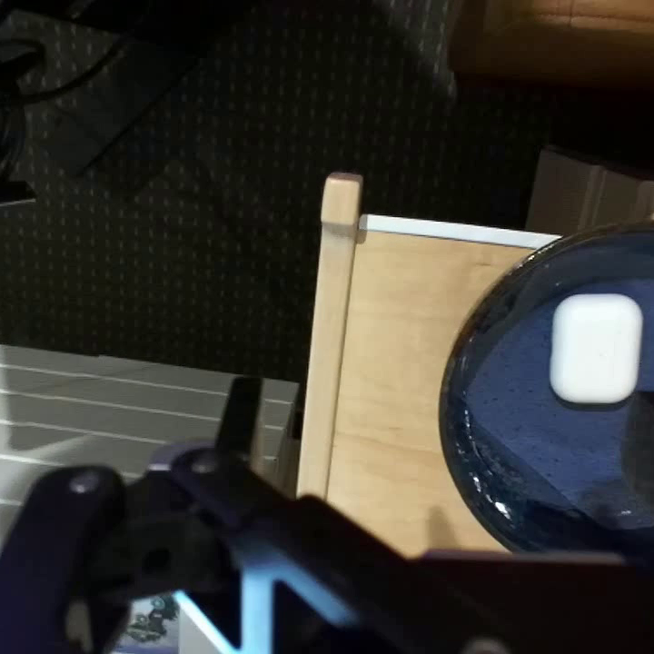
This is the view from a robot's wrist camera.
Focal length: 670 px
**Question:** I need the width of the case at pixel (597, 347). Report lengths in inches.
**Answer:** 2 in.

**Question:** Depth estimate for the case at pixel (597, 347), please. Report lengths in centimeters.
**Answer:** 36 cm.

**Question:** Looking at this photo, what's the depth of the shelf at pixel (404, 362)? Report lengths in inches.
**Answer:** 16 in.

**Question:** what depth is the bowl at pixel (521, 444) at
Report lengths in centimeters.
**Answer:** 39 cm.

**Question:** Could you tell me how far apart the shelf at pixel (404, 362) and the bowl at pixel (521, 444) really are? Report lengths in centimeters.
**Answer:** 8 cm.

